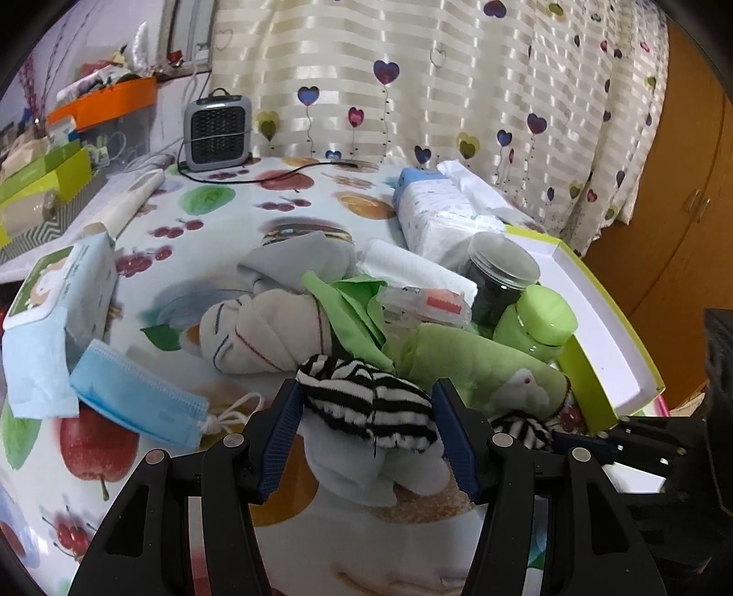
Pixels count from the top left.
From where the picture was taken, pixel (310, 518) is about 11.5 centimetres away.
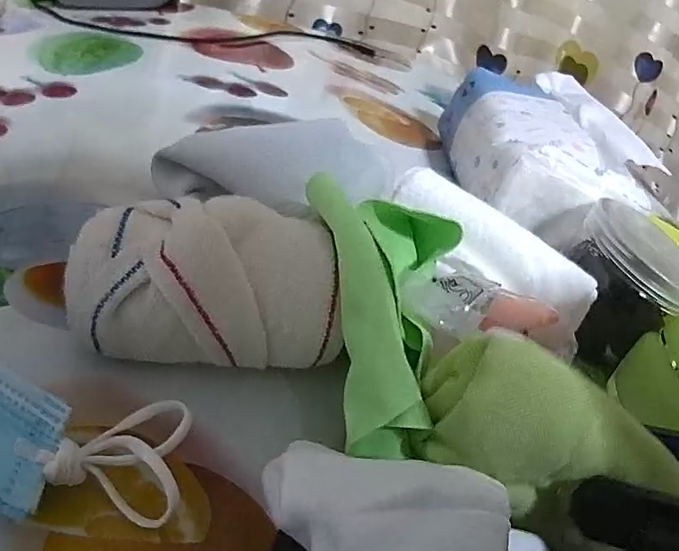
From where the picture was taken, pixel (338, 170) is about 18.2 centimetres away.
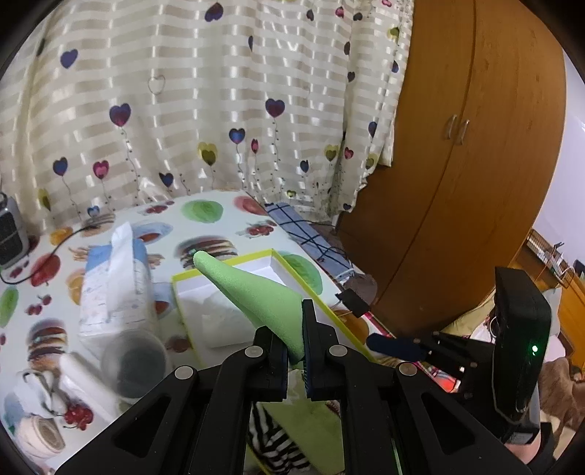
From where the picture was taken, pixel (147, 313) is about 17.7 centimetres away.
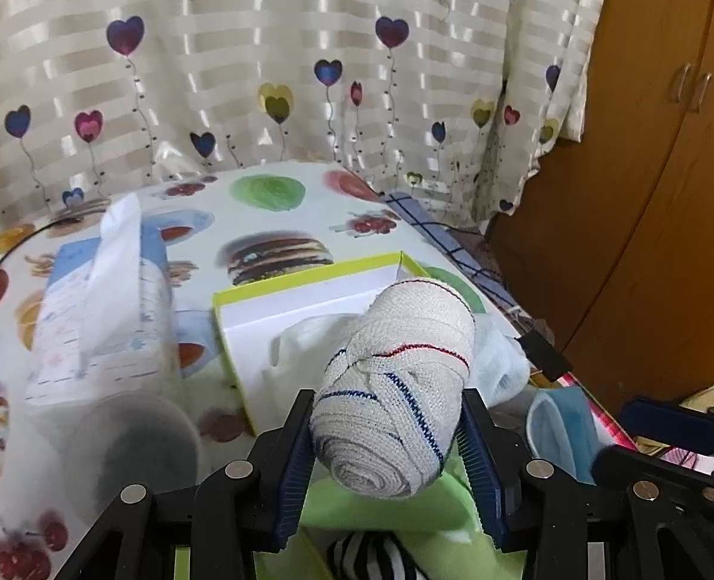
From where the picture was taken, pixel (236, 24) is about 42.7 centimetres away.
